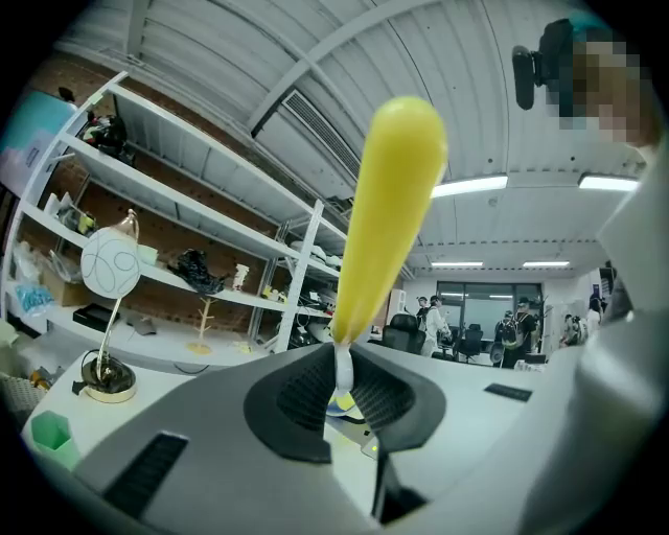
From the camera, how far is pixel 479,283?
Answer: Around 405 centimetres.
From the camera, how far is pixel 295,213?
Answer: Around 155 centimetres.
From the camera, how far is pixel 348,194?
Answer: Around 212 centimetres.
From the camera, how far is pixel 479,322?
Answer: Around 365 centimetres.
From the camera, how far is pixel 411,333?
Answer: Around 170 centimetres.
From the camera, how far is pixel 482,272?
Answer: Around 403 centimetres.
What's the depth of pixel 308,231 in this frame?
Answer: It's about 138 centimetres away.
